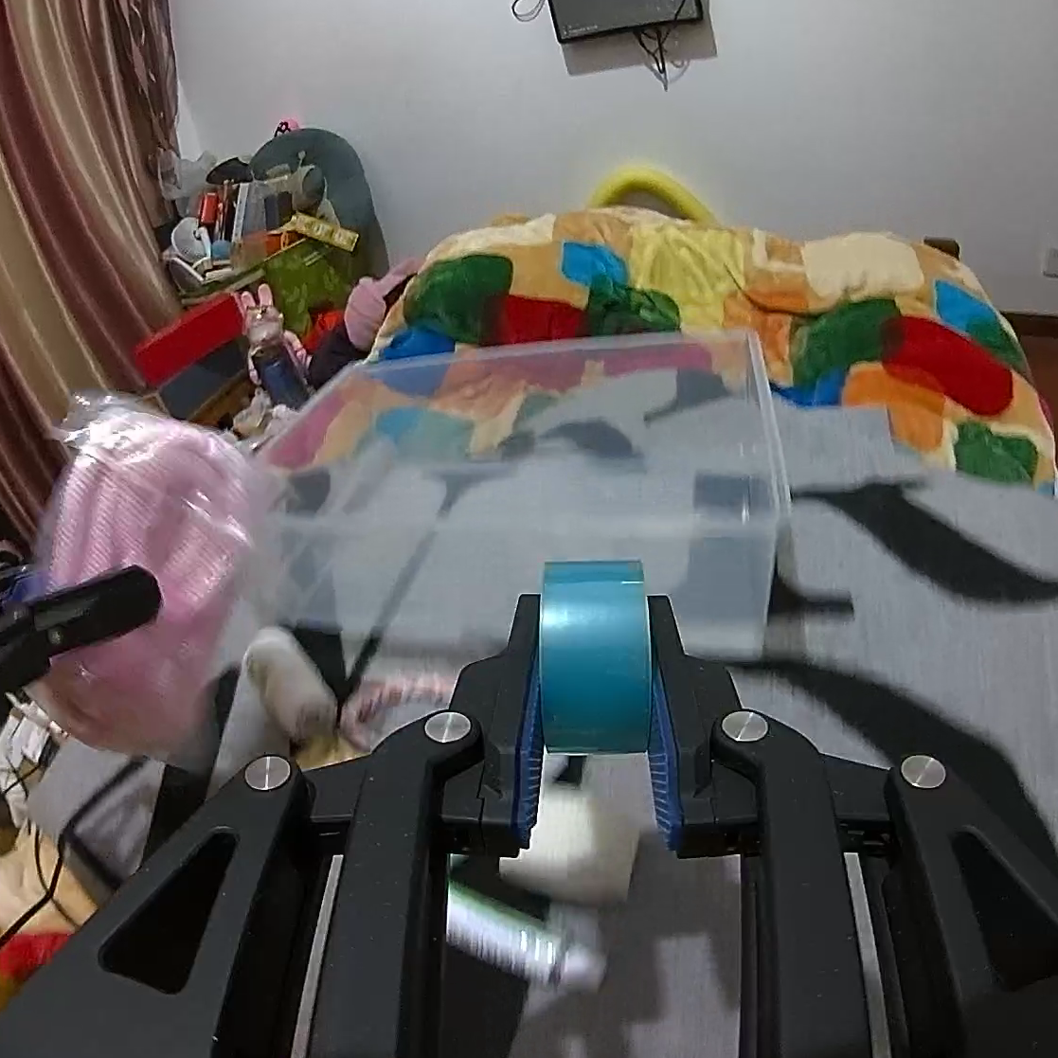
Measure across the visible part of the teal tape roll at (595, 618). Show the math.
Physical span ~ 1.8 cm
Edges: (538, 656), (650, 656)
Apparent span = 650 - 538 = 112 px
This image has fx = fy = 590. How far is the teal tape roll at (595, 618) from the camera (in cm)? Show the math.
Distance = focal length * physical span / apparent span = 590 * 1.8 / 112 = 9.5 cm
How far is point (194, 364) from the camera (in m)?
1.080
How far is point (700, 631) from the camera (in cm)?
21.9
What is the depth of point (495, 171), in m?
1.599
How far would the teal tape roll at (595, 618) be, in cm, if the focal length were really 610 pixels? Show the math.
Distance = focal length * physical span / apparent span = 610 * 1.8 / 112 = 9.8 cm
